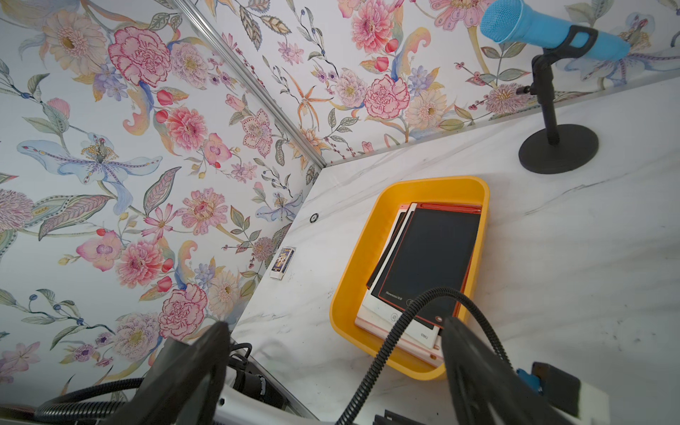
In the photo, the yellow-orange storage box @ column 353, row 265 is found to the right of the gripper.
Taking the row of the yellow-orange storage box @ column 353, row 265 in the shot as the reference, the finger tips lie below it.
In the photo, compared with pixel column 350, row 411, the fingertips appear higher.
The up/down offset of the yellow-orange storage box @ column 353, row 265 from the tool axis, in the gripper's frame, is 26.0 centimetres down.
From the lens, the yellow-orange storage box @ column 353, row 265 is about 52.8 centimetres away.
